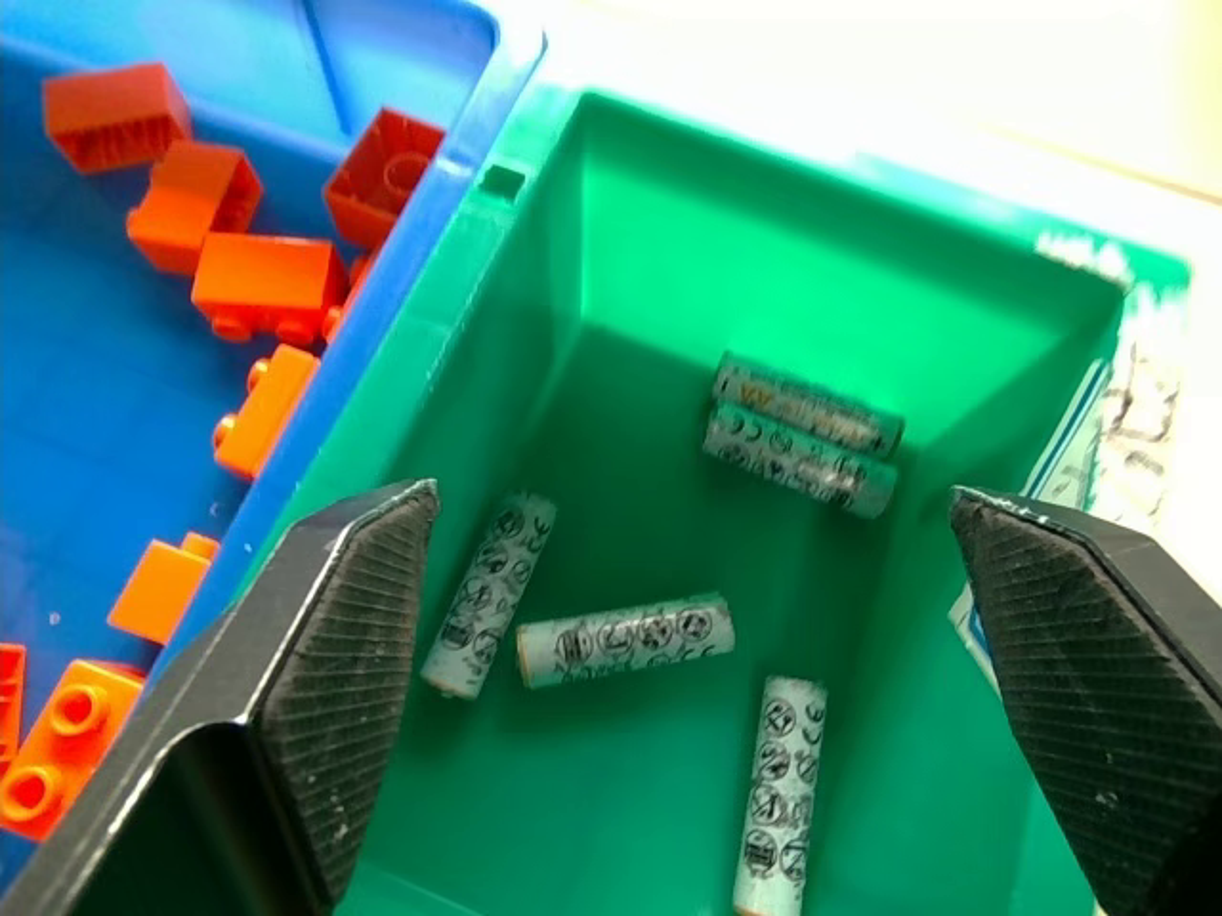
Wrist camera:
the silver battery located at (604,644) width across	0.014 m
